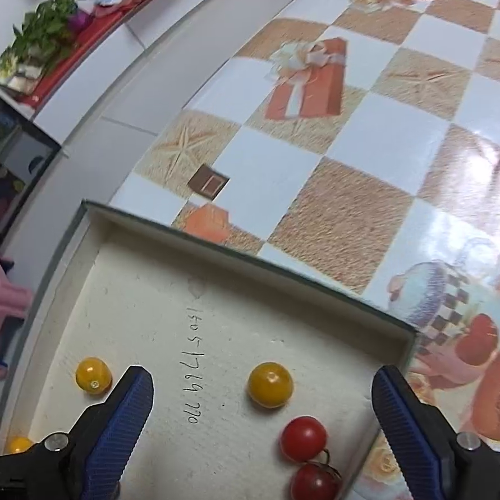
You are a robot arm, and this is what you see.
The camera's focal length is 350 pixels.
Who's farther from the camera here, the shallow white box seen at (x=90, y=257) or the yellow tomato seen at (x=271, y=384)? the shallow white box
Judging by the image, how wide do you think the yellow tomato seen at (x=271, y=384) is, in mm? 21 millimetres
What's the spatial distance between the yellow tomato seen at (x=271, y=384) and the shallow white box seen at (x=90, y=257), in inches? 6.2 inches
